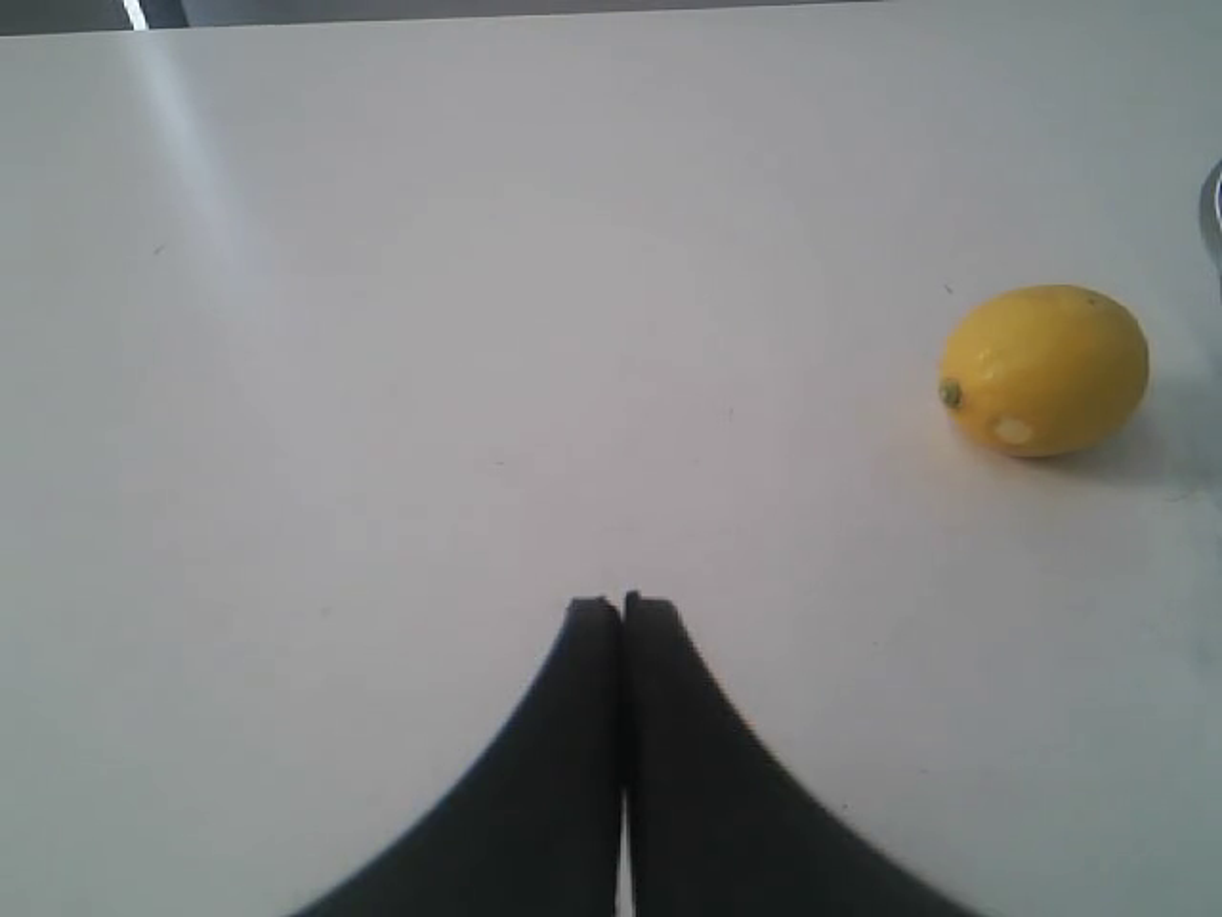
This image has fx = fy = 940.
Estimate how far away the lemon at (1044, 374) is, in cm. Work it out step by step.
True span ≈ 5.5 cm
Edges: (1044, 285), (1044, 457)
Span in the image = 457 - 285 = 172 px
Depth = focal length * true span / span in the image = 940 * 5.5 / 172 = 30.1 cm
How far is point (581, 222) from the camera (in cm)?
45.0
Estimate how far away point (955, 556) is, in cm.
29.1
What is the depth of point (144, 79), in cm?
60.6
